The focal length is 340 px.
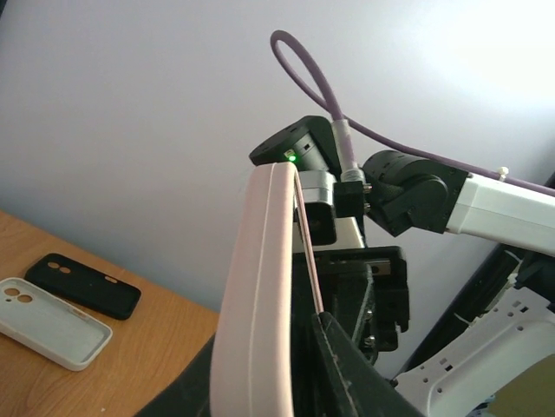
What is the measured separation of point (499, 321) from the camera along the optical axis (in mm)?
381

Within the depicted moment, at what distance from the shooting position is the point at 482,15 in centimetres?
58.2

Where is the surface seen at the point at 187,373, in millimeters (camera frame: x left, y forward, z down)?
(16, 62, 30)

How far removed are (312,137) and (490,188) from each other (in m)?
0.164

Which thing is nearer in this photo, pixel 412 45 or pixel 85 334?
pixel 85 334

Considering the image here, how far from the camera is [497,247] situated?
2.248ft

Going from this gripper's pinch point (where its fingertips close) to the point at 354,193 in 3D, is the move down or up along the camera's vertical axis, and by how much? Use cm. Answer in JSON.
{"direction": "up", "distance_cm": 4.3}

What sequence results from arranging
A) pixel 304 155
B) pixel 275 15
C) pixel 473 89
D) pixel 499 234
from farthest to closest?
pixel 473 89
pixel 275 15
pixel 499 234
pixel 304 155

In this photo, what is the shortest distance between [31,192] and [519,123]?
91.4 centimetres

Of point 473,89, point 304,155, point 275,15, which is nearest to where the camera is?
point 304,155

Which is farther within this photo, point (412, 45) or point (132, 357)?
point (412, 45)

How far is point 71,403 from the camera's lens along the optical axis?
0.346 metres

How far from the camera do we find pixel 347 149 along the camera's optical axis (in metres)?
0.227

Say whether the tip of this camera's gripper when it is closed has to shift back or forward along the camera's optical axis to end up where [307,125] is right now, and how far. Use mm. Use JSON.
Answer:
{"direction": "forward", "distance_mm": 160}

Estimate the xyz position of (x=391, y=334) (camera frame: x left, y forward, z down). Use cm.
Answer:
(-7.8, 22.5, 8.4)

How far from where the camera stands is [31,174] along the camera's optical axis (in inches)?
23.60

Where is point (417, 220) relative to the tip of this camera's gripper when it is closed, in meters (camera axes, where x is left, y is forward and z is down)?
(-0.115, 0.181, -0.026)

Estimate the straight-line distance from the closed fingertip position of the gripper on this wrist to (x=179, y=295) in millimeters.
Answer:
571

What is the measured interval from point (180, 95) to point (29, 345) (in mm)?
421

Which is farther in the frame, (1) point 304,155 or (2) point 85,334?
(2) point 85,334

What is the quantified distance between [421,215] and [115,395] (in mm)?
379

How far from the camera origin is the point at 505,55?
0.601 metres

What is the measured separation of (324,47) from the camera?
1.898 ft

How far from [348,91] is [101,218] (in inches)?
19.89

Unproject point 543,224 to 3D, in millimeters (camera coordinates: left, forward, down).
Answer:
(-249, 311, 14)

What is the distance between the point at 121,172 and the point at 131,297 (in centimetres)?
22.5

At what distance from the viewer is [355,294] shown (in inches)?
7.84
